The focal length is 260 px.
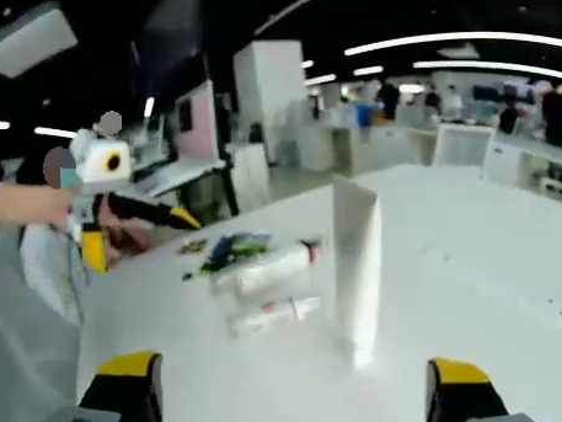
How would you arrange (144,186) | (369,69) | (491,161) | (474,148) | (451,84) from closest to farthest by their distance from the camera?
1. (144,186)
2. (474,148)
3. (491,161)
4. (451,84)
5. (369,69)

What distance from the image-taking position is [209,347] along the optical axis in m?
0.283

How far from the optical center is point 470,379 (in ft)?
0.213

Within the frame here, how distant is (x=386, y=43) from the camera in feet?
13.732

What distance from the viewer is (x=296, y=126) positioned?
405.3 cm

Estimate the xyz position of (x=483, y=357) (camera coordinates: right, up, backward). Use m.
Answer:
(0.219, -0.152, -0.184)

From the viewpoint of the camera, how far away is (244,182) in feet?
7.230

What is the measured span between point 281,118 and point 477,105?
3.751 metres

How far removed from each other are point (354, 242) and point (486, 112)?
5306mm

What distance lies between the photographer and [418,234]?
1.503 feet

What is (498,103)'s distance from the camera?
126.54 inches

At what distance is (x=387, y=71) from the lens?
14.814 feet

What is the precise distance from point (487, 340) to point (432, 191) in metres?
0.544

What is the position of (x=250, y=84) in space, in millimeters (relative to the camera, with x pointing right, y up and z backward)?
(-584, 2355, -4420)

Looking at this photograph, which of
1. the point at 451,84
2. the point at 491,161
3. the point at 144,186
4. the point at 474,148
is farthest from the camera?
the point at 451,84

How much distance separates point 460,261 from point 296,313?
0.936 ft

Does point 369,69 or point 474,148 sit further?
point 369,69

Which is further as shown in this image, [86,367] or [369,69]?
[369,69]

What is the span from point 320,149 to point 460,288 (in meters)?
3.746

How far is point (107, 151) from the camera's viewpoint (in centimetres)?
26.2

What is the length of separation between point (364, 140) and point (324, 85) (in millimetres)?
3048

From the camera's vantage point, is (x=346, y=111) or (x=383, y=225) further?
(x=346, y=111)

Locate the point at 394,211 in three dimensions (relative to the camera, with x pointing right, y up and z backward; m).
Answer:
(0.266, 0.004, -0.578)
